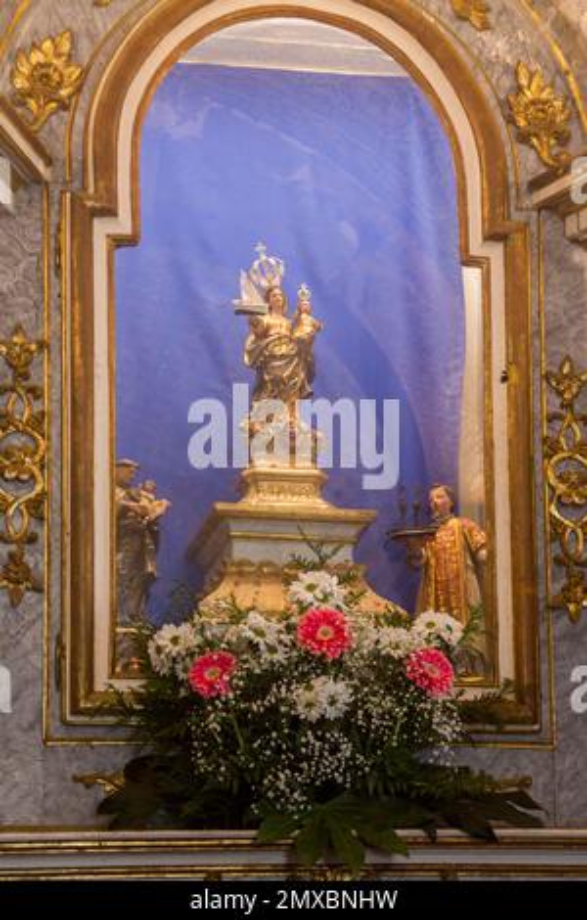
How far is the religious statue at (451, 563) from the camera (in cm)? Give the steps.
Edge pixels: (446, 486), (429, 611)
Physical size ~ 34.4 cm
Size in the image = sqrt((446 - 429)**2 + (611 - 486)**2) = 126 px
Focal length ~ 2160 px
Distance from the camera = focal length * physical size / size in the image = 2160 * 34.4 / 126 = 589.7 cm
